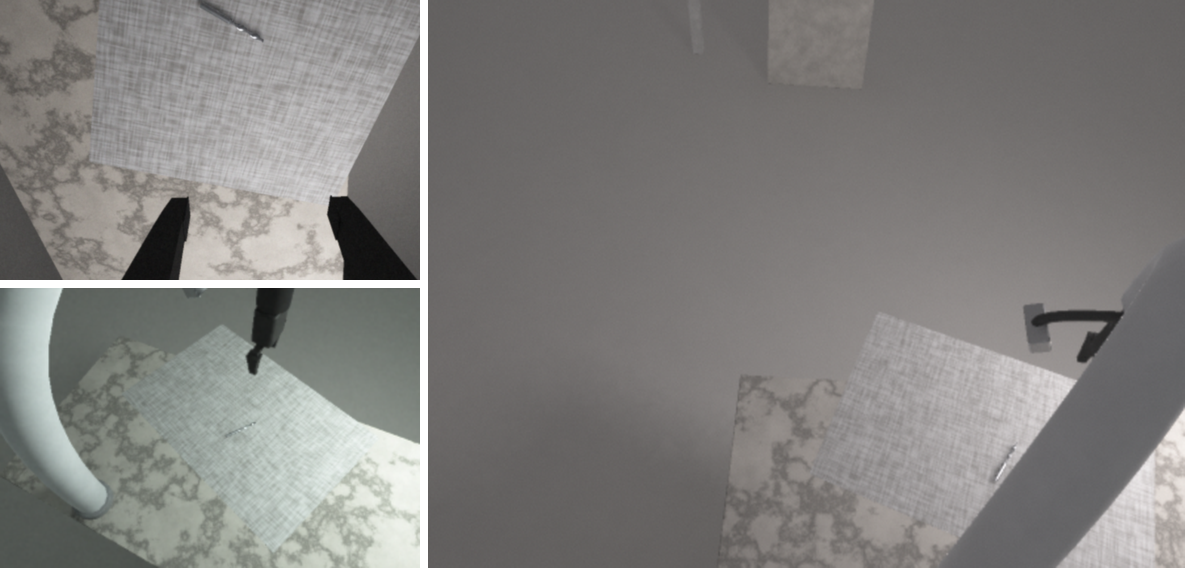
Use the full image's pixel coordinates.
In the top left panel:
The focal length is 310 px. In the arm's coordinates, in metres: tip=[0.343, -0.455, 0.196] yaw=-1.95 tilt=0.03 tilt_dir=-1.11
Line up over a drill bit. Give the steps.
Drill bit: at (229, 21)
Where the gripper would land: (239, 43)
Gap right in the image ≈ -0.013 m
Gap up in the image ≈ 0.029 m
Image right, in the arm's axes = (cos(yaw), sin(yaw)) = (cos(-1.95), sin(-1.95)) = (-0.370, -0.929)
Image up, in the arm's axes = (-sin(yaw), cos(yaw)) = (0.929, -0.370)
Move = gap right × image right + gap up × image up = -0.013 × (-0.370, -0.929) + 0.029 × (0.929, -0.370) = (0.032, 0.001) m
Goal = tip + move = (0.343, -0.455) + (0.032, 0.001) = (0.375, -0.454) m
Length of the move = √(0.032² + 0.001²) = 0.032 m
Already lined up (within 0.02 m)? 0.032 ≥ 0.02, so no
